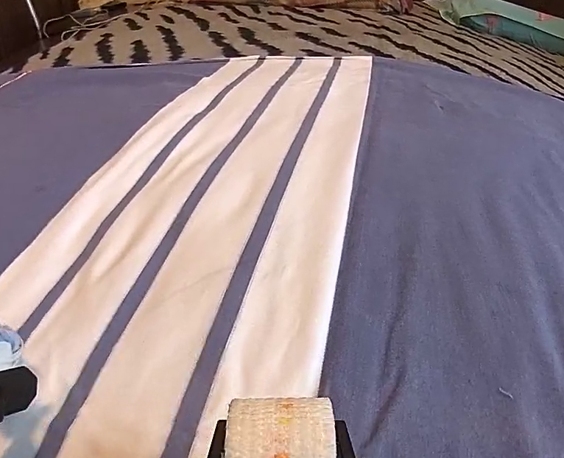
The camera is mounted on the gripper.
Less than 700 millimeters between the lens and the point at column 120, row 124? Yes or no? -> yes
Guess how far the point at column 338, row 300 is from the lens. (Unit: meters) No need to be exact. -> 0.21 meters.
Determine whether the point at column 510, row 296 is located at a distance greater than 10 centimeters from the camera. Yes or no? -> yes
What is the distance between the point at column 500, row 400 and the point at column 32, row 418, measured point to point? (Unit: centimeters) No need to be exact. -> I'd say 20 centimeters.
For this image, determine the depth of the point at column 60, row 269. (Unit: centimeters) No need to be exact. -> 24 centimeters, roughly.
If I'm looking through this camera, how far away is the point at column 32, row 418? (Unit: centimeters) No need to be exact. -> 16 centimeters or so.
